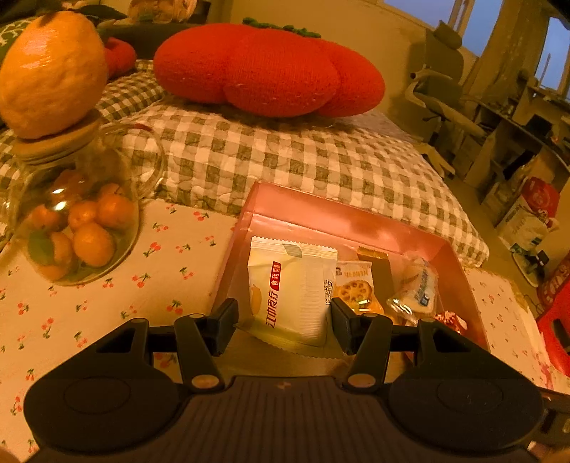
Q: distance between the cherry-print cloth at (107, 303) and the red tomato pillow at (271, 71)?
0.278 m
farther from camera: the cherry-print cloth at (107, 303) or the white snack packet at (292, 292)?
the cherry-print cloth
I need to know if the red tomato pillow at (271, 71) is closer than 0.49 m to the camera.
yes
Can you estimate how far the checked cushion at (285, 160) is from the white snack packet at (292, 292)?
0.186 m
which one closer to camera, the point at (141, 225) or the checked cushion at (285, 160)?
the point at (141, 225)
i need the depth for the pink box at (321, 214)
0.296 m
Which one's nearer, the point at (101, 133) or the point at (305, 26)?
the point at (101, 133)
How far is the point at (335, 414) from me, looking through this camera?
0.048 m
